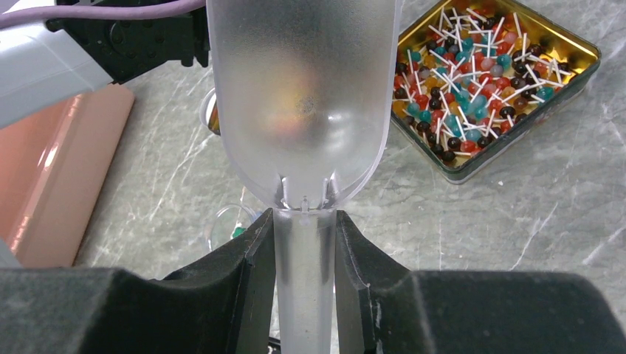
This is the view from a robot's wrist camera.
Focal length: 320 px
> Work out how far pixel (431,181) is from the camera's viewpoint.
Approximately 36.7 centimeters
> Depth to pixel (551,130), please.
Approximately 32.8 centimeters
> How far is pixel (431,181) away from pixel (163,85)?
Approximately 57.8 centimeters
> Checking: how far is pixel (308,241) from my camera right now?
Approximately 12.0 centimeters
> I need to know if pixel (396,139) is closer than 19 centimeters to the camera. True or false?
False
> Find the depth of pixel (163,85).
Approximately 66.6 centimeters
> Given pixel (446,118) and pixel (366,245), return the one farther from the camera.
Pixel (446,118)
> What is the Euclidean distance between pixel (446,118) and pixel (551,130)?
Approximately 10.3 centimeters
